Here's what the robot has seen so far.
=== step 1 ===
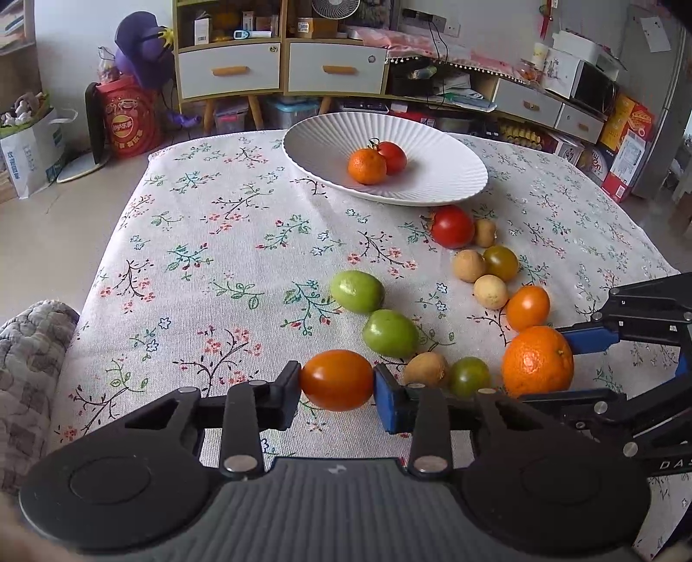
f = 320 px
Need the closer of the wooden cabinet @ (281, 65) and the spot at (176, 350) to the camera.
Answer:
Of the wooden cabinet @ (281, 65) and the spot at (176, 350), the shallower in depth is the spot at (176, 350).
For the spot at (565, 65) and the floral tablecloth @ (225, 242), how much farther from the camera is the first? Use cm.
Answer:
Subtracting the depth of the floral tablecloth @ (225, 242) from that of the spot at (565, 65) gives 77.6 centimeters.
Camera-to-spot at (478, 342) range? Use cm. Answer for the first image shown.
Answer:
In camera coordinates, the spot at (478, 342) has a depth of 20.8 centimeters.
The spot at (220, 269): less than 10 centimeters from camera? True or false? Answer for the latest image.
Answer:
False
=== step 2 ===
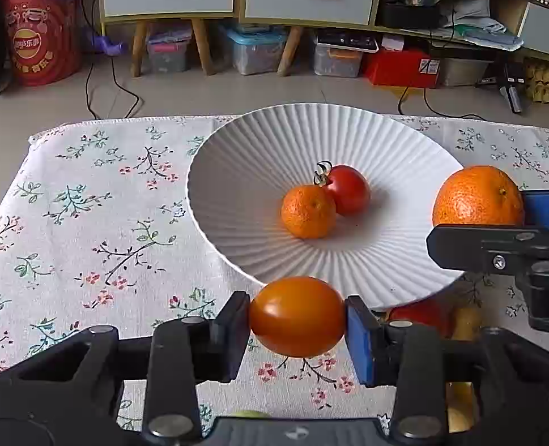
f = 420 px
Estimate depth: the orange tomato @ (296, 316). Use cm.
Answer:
The orange tomato @ (296, 316) sits 14.3 centimeters from the camera.
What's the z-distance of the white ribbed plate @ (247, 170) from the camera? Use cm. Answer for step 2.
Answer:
The white ribbed plate @ (247, 170) appears at a camera distance of 31.8 centimeters.
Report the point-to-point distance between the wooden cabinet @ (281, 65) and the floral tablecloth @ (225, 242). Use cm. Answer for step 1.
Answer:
As the crow flies, the wooden cabinet @ (281, 65) to the floral tablecloth @ (225, 242) is 103.2 centimeters.
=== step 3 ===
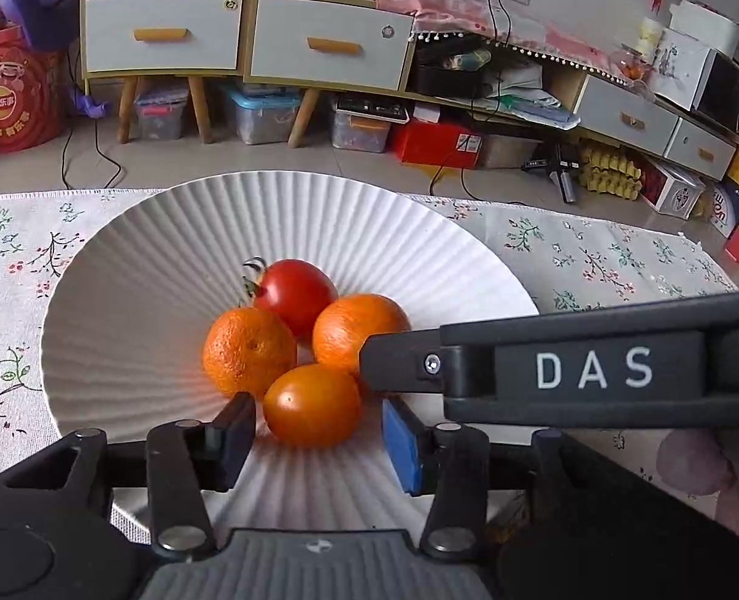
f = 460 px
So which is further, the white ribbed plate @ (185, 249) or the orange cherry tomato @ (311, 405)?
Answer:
Between the white ribbed plate @ (185, 249) and the orange cherry tomato @ (311, 405), the object deeper in the scene is the white ribbed plate.
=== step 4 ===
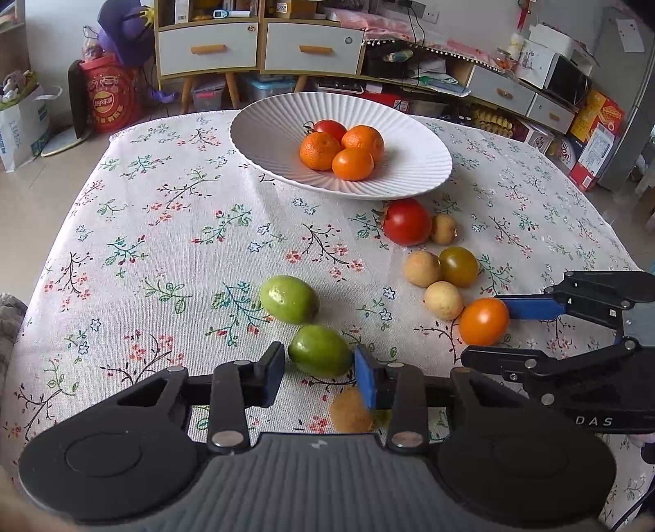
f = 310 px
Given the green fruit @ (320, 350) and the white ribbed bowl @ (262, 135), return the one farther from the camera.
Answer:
Ranking the green fruit @ (320, 350) and the white ribbed bowl @ (262, 135) by depth, the farther comes out as the white ribbed bowl.
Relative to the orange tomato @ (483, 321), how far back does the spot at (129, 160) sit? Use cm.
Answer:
Measured from the camera, the spot at (129, 160) sits behind the orange tomato @ (483, 321) by 10.6 centimeters.
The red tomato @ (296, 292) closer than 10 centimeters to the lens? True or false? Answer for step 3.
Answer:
False
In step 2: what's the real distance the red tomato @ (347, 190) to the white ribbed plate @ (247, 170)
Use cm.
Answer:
From the red tomato @ (347, 190) to the white ribbed plate @ (247, 170) it is 7.7 centimeters.
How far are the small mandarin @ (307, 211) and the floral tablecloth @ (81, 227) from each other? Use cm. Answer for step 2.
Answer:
The actual distance between the small mandarin @ (307, 211) and the floral tablecloth @ (81, 227) is close to 17.0 centimeters.
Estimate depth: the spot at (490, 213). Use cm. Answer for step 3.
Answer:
In camera coordinates, the spot at (490, 213) has a depth of 35.4 centimeters.
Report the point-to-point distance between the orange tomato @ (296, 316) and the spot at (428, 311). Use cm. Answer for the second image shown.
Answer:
A straight line from the orange tomato @ (296, 316) to the spot at (428, 311) would be 11.9 centimeters long.
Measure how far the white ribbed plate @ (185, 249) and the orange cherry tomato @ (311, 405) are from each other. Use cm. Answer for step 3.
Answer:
The distance from the white ribbed plate @ (185, 249) to the orange cherry tomato @ (311, 405) is 11.2 centimeters.
